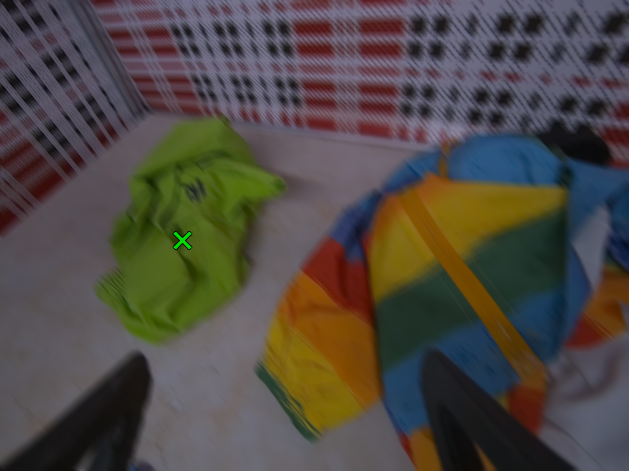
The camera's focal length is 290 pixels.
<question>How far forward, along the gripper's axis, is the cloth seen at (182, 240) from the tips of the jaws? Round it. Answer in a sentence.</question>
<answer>Counting only the direction the gripper points, the cloth seen at (182, 240) is ahead of the jaw tips by 0.24 metres.</answer>
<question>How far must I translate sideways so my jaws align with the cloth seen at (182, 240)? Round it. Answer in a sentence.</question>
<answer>Compared with the fingertips, the cloth seen at (182, 240) sits off to the side by 0.13 metres to the left.</answer>
